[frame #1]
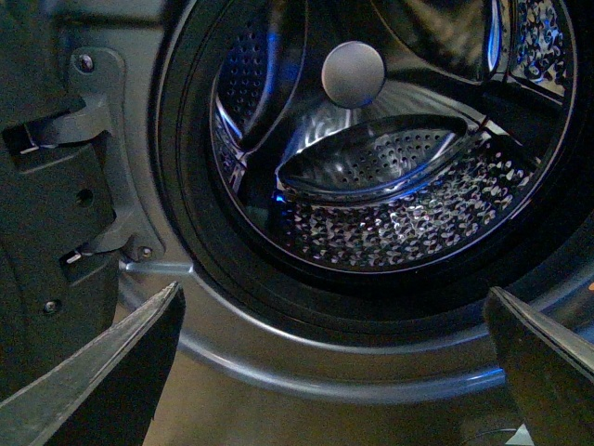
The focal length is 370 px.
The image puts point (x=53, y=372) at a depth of 7cm.
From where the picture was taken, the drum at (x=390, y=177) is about 74cm away.
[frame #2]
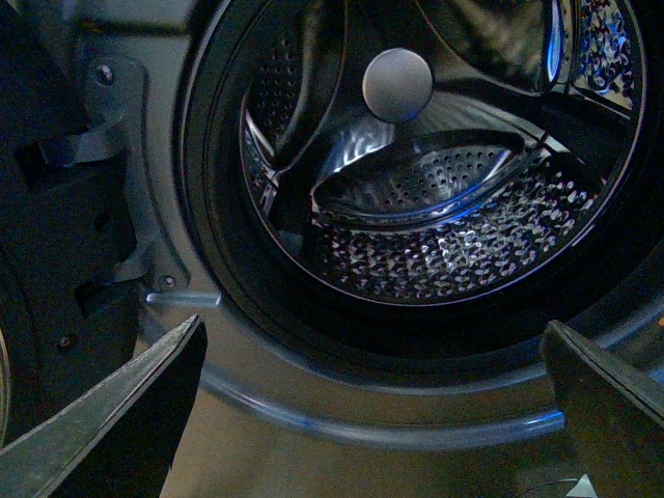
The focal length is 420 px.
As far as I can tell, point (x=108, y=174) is 23cm from the camera.
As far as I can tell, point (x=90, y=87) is 23cm from the camera.
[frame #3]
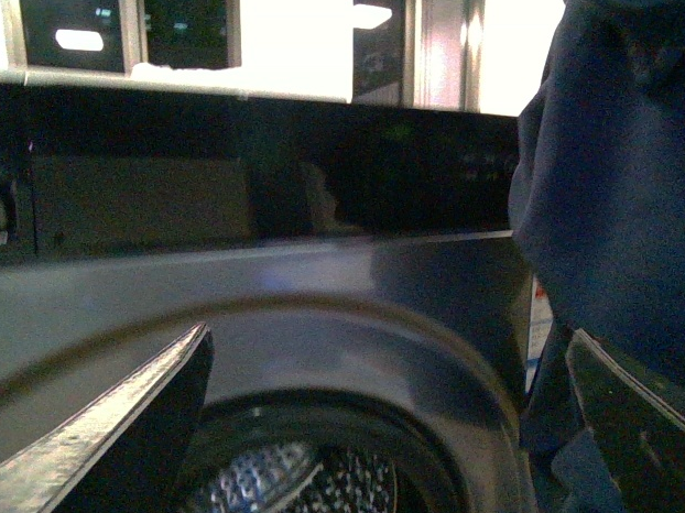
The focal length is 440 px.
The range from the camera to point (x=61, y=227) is 20cm.
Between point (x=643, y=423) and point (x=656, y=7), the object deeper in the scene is point (x=656, y=7).
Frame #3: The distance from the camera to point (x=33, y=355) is 20cm.
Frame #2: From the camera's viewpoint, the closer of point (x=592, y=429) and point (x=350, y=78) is point (x=592, y=429).
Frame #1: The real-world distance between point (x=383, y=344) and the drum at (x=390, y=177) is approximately 44cm.
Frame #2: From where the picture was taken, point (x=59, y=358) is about 23cm away.
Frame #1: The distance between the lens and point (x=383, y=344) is 37cm.
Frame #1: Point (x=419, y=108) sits 71cm from the camera.
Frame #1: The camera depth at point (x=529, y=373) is 8cm.
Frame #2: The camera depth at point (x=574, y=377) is 9cm.
